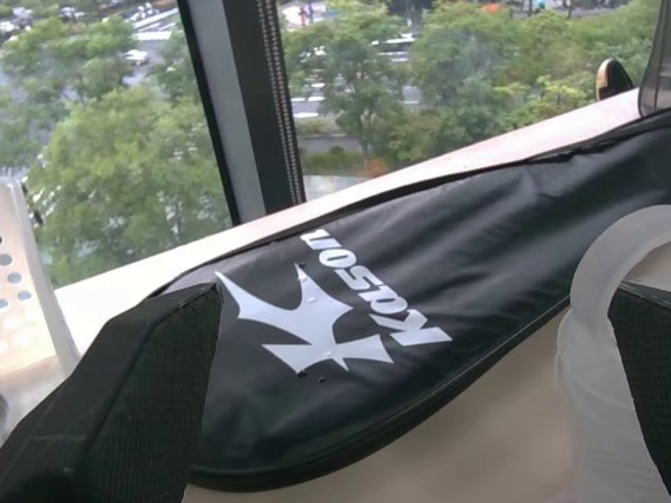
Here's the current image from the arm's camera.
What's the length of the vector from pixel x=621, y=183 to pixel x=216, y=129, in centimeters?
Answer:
56.5 cm
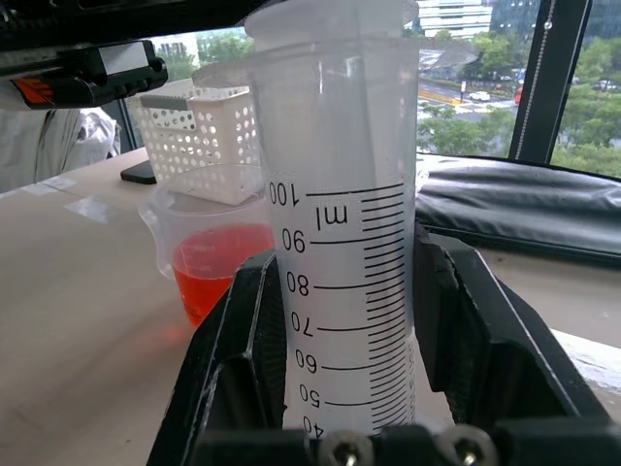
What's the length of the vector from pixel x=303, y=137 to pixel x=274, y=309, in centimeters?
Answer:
3.6 cm
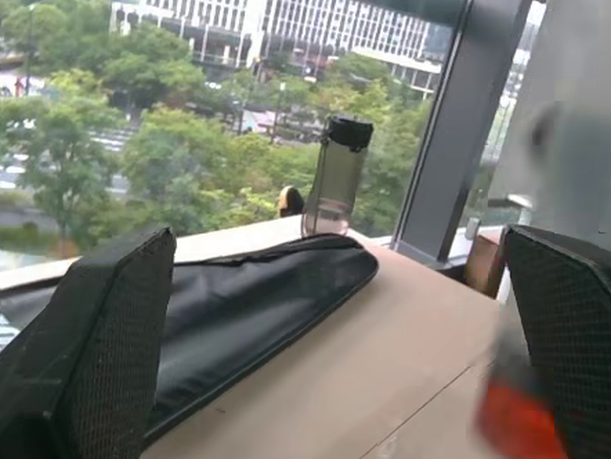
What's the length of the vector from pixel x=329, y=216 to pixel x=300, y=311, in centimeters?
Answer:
24.8 cm
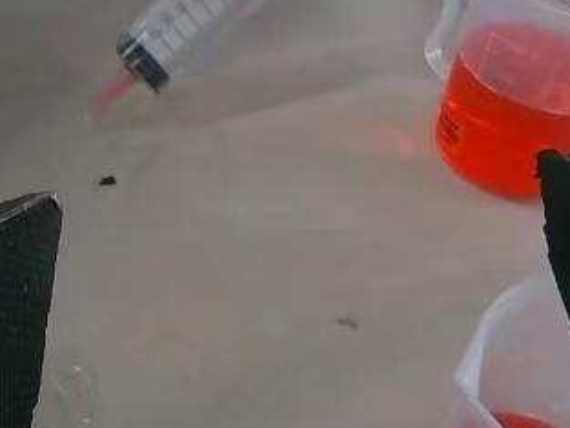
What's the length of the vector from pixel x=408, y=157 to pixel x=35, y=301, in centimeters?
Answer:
30.1 cm
